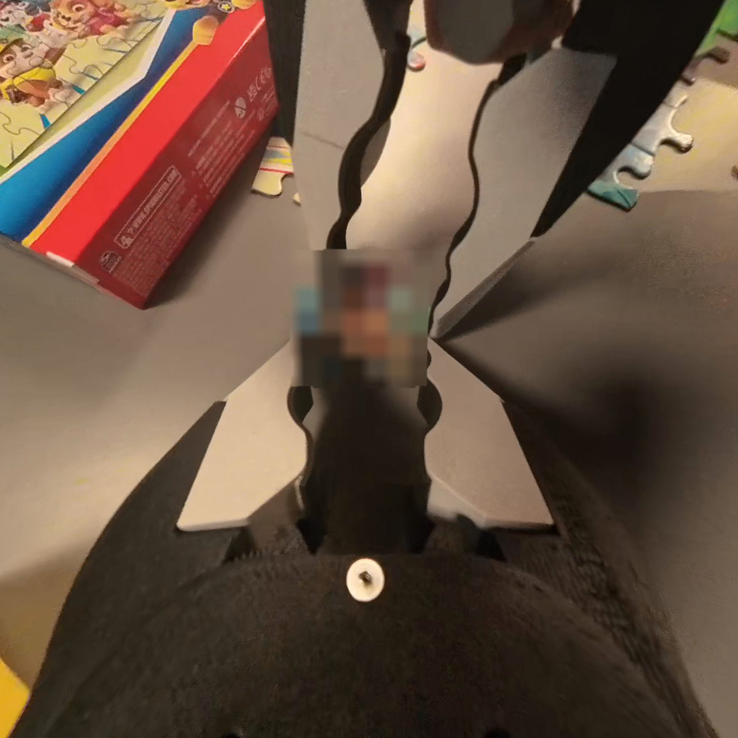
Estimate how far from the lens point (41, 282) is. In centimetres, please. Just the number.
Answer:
15.6
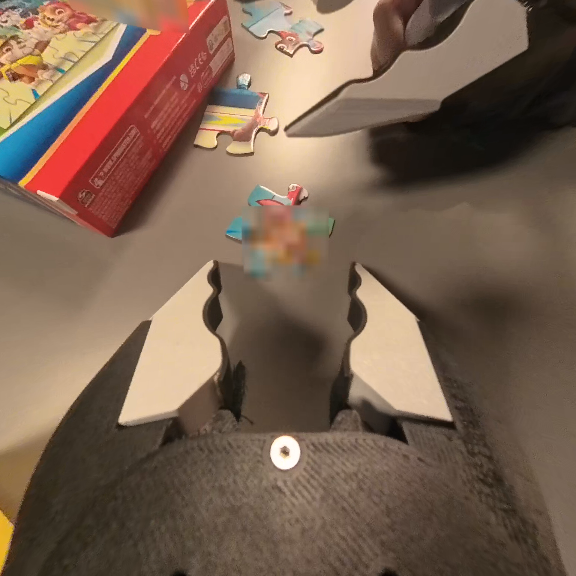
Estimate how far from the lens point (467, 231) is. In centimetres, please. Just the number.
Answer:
16.2
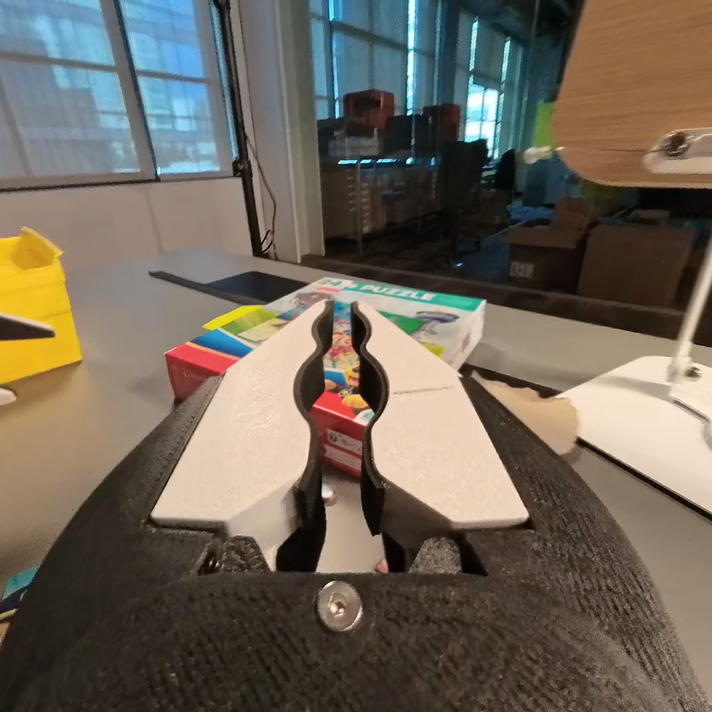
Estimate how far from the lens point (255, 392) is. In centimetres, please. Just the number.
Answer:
9.1
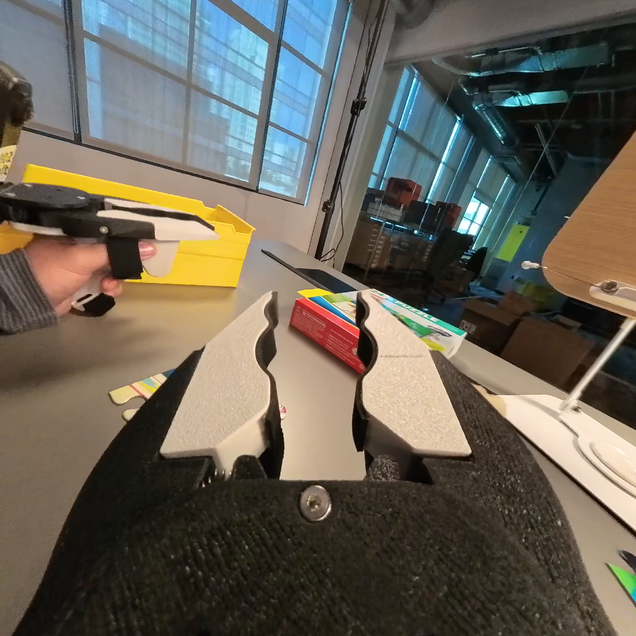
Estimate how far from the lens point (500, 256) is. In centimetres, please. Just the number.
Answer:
450.7
